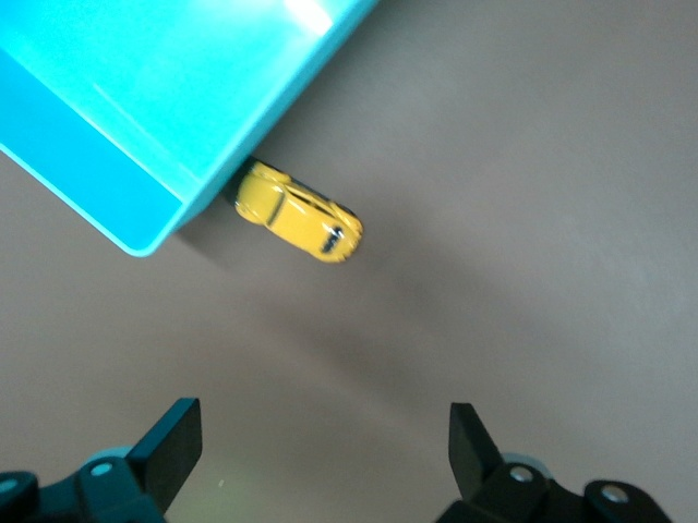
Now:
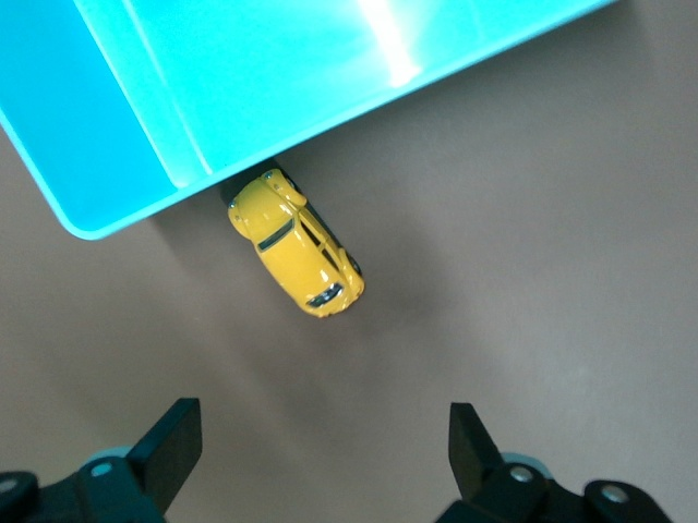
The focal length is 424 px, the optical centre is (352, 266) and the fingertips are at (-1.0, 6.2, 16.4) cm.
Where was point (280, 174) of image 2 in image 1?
[261, 164]
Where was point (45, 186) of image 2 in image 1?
[98, 225]
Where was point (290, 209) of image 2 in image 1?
[280, 187]
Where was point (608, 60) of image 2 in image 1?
out of view
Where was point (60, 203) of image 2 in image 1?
[116, 235]
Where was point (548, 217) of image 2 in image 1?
[479, 107]
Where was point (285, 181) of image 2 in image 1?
[266, 168]
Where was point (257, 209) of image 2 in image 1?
[256, 198]
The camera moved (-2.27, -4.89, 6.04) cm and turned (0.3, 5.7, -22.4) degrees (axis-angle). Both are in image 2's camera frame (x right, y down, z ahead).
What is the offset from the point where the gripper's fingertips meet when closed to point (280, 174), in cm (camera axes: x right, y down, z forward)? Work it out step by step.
Same point in image 1: (261, 164)
Lens distortion: small
Without the rotation = (261, 164) rotated by (-0.3, -5.7, 22.4) degrees = (264, 128)
Disparity in y = 128 - 174 = -46 px
Pixels from centre = 128 - 266 = -138 px
Depth = (focal length · move down - pixels from centre · move ahead) / disparity = (424 · (-4.89) - (-138) · 6.04) / (-46) = (-2073.36 - (-833.52)) / (-46) = -1239.84 / (-46) = 27.0 cm
Right of the camera = (x - centre x) · depth / focal length = (280 - 352) · 27.0 / 424 = -4.6 cm
Down from the camera = (y - centre y) · depth / focal length = (174 - 266) · 27.0 / 424 = -5.9 cm
From the fingertips = (right, down, depth) - fingertips = (-4.6, -5.9, 27.0) - (-1.0, 6.2, 16.4) = (-3.6, -12.1, 10.6) cm
Would the fingertips close on that exact spot? no
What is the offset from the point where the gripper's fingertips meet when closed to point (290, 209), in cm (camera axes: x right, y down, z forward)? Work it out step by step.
Same point in image 1: (280, 187)
Lens distortion: small
Without the rotation = (280, 187) rotated by (-0.3, -5.7, 22.4) degrees = (273, 158)
Disparity in y = 158 - 209 = -51 px
Pixels from centre = 158 - 266 = -108 px
Depth = (focal length · move down - pixels from centre · move ahead) / disparity = (424 · (-4.89) - (-108) · 6.04) / (-51) = (-2073.36 - (-652.32)) / (-51) = -1421.04 / (-51) = 27.9 cm
Right of the camera = (x - centre x) · depth / focal length = (290 - 352) · 27.9 / 424 = -4.1 cm
Down from the camera = (y - centre y) · depth / focal length = (209 - 266) · 27.9 / 424 = -3.8 cm
From the fingertips = (right, down, depth) - fingertips = (-4.1, -3.8, 27.9) - (-1.0, 6.2, 16.4) = (-3.1, -10.0, 11.5) cm
Would the fingertips close on that exact spot? no
